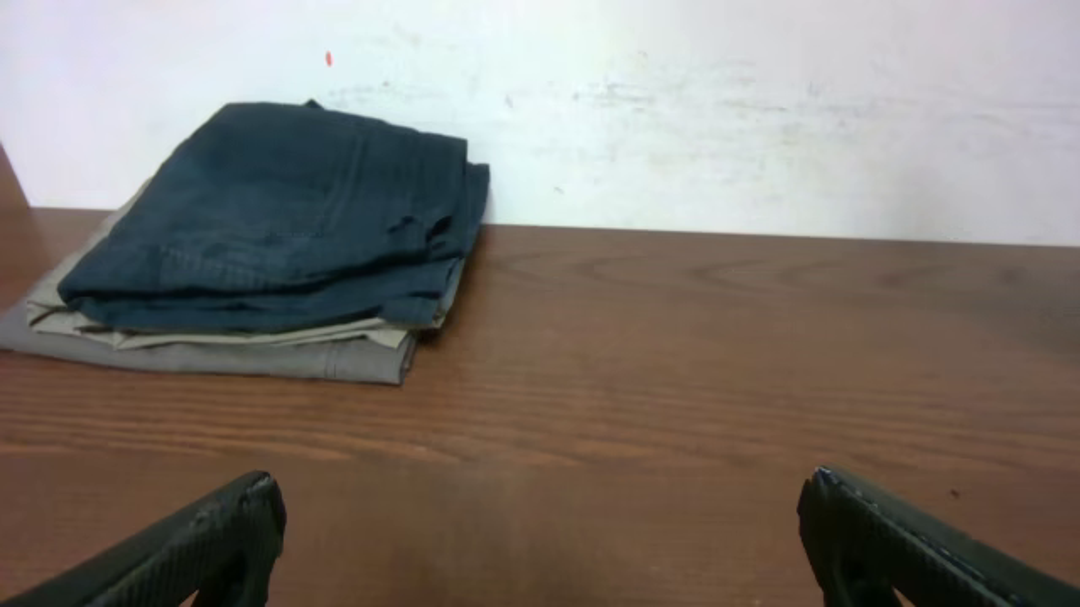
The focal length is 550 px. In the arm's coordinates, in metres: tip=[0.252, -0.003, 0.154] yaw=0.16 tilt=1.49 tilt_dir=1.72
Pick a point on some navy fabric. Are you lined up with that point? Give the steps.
Navy fabric: pixel (297, 226)
Where the gripper would land if lowered vertically: below the picture
Offset right in the picture ≈ -0.175 m
Offset up in the picture ≈ 0.314 m
Picture right, in the arm's axes = (cos(yaw), sin(yaw)) = (cos(0.16), sin(0.16)) = (0.987, 0.159)
Picture up, in the arm's axes = (-sin(yaw), cos(yaw)) = (-0.159, 0.987)
Move = offset right × picture right + offset up × picture up = -0.175 × (0.987, 0.159) + 0.314 × (-0.159, 0.987) = (-0.223, 0.282) m
New position = tip + move = (0.252, -0.003) + (-0.223, 0.282) = (0.029, 0.279) m
Distance to move = √((-0.223)² + 0.282²) = 0.360 m
Lined up (within 0.02 m)? 0.360 ≥ 0.02, so no
